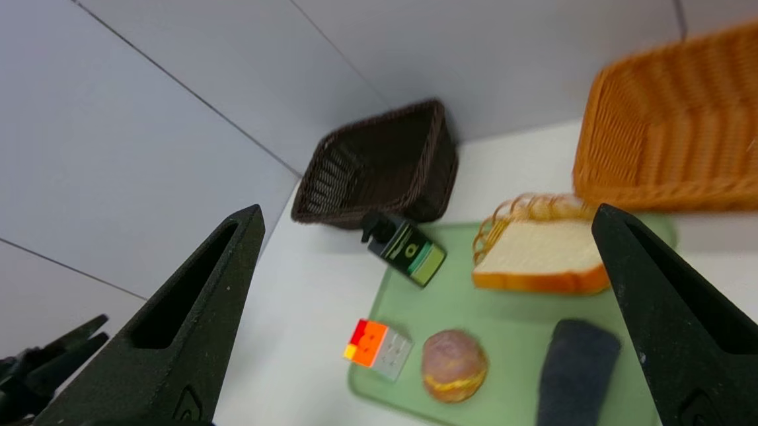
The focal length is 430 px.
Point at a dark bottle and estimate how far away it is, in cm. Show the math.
Pixel: (402, 246)
Opposite edges: (387, 262), (414, 225)
Apparent size = √((414 - 387)² + (262 - 225)²) = 46 px
True size ≈ 5.8 cm
Depth = focal length × true size / apparent size = 430 × 5.8 / 46 = 54.2 cm
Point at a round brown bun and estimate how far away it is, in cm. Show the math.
Pixel: (455, 364)
Opposite edges: (454, 329), (454, 402)
Apparent size = 402 - 329 = 73 px
True size ≈ 7.7 cm
Depth = focal length × true size / apparent size = 430 × 7.7 / 73 = 45.4 cm
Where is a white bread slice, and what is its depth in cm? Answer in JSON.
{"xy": [543, 257], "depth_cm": 41.3}
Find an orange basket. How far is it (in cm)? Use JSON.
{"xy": [693, 145], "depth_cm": 44.6}
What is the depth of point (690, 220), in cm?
41.8
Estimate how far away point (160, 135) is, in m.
0.816
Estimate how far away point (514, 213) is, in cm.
50.6
